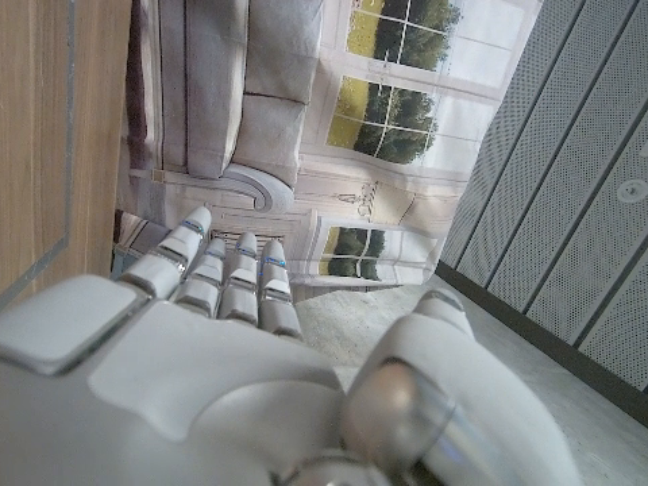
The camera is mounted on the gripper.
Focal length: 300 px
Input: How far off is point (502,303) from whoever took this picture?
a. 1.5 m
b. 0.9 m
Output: a. 1.5 m
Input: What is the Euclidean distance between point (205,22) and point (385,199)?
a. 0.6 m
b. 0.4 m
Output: a. 0.6 m
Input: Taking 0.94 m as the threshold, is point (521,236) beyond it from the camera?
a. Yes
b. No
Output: a. Yes
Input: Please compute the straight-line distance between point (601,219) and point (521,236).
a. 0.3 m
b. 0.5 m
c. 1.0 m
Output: a. 0.3 m
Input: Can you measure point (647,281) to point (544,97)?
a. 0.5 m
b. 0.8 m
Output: b. 0.8 m
